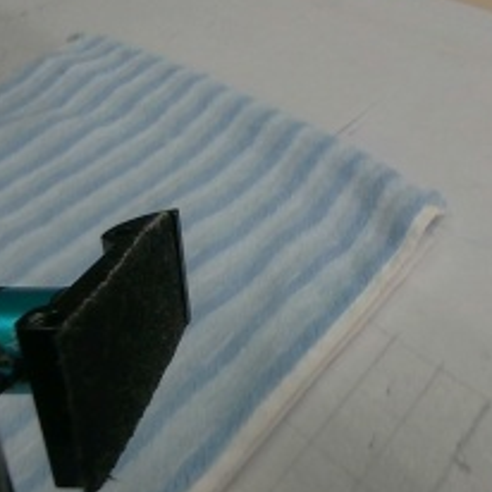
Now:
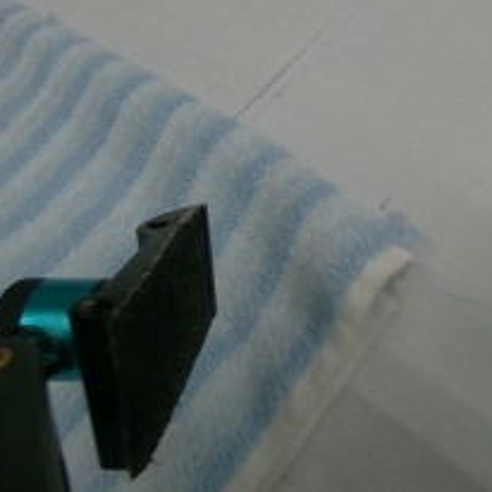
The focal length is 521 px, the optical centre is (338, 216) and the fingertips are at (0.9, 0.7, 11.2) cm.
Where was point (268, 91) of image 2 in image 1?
[345, 131]
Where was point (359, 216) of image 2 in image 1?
[413, 186]
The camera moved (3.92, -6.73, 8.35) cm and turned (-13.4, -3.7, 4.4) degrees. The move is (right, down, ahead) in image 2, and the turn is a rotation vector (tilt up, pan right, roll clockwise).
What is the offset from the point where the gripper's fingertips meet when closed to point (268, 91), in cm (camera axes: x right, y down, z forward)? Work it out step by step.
In image 1: (345, 131)
Lens distortion: small
With the camera's turn undone = (345, 131) rotated by (13.4, 3.7, -4.4) degrees = (369, -4)
Parallax in x = 369 - 268 = 101 px
Pixels from centre = 369 - 338 = 31 px
Depth = (focal length × move right - pixels from centre × move ahead) / parallax = (521 × 3.92 - 31 × 8.35) / 101 = (2042.32 - 258.85) / 101 = 1783.47 / 101 = 17.7 cm
Right of the camera = (x - centre x) × depth / focal length = (268 - 338) × 17.7 / 521 = -2.4 cm
Down from the camera = (y - centre y) × depth / focal length = (91 - 216) × 17.7 / 521 = -4.2 cm
Offset = (right, down, depth) - fingertips = (-2.4, -4.2, 17.7) - (0.9, 0.7, 11.2) = (-3.3, -4.9, 6.5) cm
If I closed now, would that point be between the fingertips? no
